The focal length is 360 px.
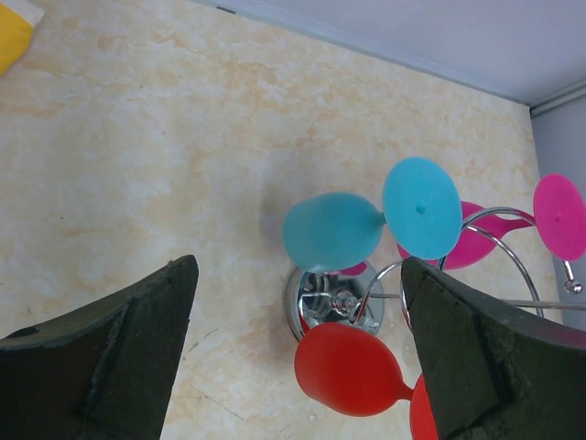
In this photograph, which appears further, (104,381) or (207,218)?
(207,218)

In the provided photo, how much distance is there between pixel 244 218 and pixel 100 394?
1.214 ft

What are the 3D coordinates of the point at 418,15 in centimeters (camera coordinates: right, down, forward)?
(18.6, -31.6, 54.4)

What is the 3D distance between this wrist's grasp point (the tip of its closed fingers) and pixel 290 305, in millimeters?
309

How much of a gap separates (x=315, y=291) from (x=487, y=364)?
378mm

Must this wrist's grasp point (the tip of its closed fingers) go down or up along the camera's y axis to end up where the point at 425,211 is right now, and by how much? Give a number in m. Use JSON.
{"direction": "up", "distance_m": 0.026}

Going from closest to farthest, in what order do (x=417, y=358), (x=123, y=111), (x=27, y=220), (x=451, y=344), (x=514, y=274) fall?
1. (x=451, y=344)
2. (x=27, y=220)
3. (x=123, y=111)
4. (x=417, y=358)
5. (x=514, y=274)

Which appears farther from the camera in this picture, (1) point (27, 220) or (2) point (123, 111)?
(2) point (123, 111)

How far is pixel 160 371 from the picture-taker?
113mm

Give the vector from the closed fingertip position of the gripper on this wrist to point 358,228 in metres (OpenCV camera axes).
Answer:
(0.051, -0.012, 0.160)

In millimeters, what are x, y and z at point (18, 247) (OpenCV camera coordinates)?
(-266, 25, 338)

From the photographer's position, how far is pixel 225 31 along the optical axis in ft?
1.57

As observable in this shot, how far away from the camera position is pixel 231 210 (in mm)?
441

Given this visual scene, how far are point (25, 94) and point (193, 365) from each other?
332mm

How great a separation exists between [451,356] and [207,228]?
35.7cm

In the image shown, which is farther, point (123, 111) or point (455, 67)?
point (455, 67)

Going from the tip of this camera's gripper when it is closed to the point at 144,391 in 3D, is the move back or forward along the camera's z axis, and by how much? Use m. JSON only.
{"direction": "back", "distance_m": 0.048}

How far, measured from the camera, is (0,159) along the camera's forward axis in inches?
13.48

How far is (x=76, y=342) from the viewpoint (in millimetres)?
71

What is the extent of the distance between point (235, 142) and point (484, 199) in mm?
486

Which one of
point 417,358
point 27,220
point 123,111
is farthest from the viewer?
point 417,358

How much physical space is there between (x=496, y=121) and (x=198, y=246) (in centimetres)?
65.8

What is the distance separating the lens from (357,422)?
1.546ft

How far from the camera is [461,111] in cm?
68.4

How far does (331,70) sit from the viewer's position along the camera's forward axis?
21.74 inches

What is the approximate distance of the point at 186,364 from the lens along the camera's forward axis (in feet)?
1.27

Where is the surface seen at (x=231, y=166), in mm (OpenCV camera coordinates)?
(-84, -68, 450)
